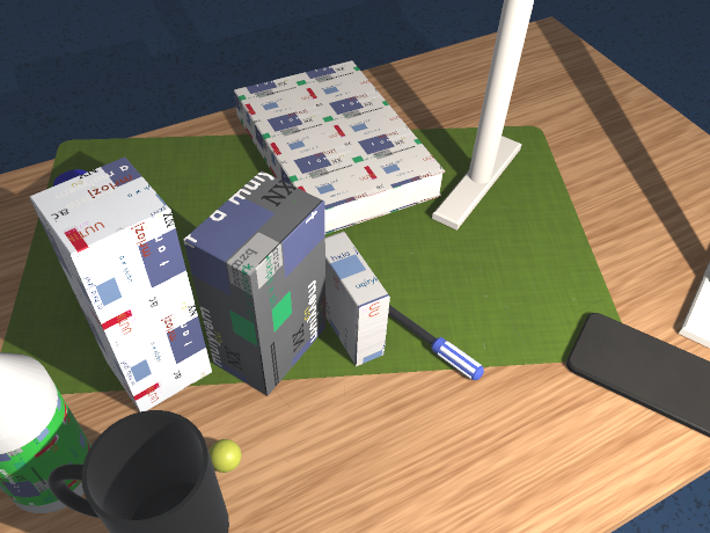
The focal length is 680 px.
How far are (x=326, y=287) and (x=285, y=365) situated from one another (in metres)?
0.077

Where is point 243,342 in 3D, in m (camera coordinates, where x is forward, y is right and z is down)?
(0.536, -0.088, 0.060)

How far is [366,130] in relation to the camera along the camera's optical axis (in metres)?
0.768

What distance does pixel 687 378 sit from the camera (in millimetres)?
595

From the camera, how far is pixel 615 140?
2.712ft

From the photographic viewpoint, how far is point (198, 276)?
50.5 centimetres

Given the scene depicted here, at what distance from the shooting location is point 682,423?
1.874ft

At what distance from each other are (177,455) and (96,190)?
0.639 ft

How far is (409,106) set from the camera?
2.821ft

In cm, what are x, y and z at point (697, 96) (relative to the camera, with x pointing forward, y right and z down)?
(201.0, 100.9, -49.9)

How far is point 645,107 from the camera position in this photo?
34.38 inches

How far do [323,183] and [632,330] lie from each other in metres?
0.335

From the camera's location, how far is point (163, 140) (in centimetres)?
80.1

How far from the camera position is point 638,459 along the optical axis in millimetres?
552

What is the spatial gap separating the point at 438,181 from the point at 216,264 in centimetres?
33.1

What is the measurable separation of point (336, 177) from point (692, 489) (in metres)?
0.942

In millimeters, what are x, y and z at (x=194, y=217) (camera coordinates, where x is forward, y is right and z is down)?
(721, -169, -51)
